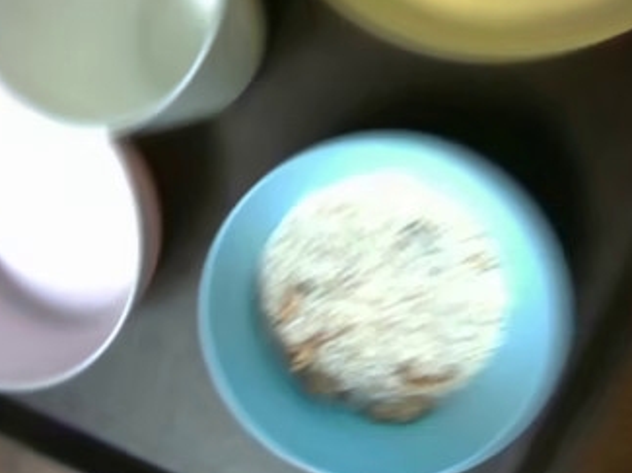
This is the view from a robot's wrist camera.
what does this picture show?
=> it's a blurry top-down shot of a few pastel-coloured bowls and containers on a dark surface, one of them with a crumbly whitish pile inside.
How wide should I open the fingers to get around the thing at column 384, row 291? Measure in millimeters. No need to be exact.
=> roughly 95 mm
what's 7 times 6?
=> 42
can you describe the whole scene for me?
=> a blurry view from above shows several round containers on a dark surface. a blue bowl has a pale, flaky-looking pile with brown bits in it, and a pinkish bowl and a pale cup-like container sit to its left. part of something yellow and rounded shows at the top edge.
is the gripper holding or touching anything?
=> nothing that can be seen
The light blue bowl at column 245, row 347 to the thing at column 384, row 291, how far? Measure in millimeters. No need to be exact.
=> roughly 58 mm
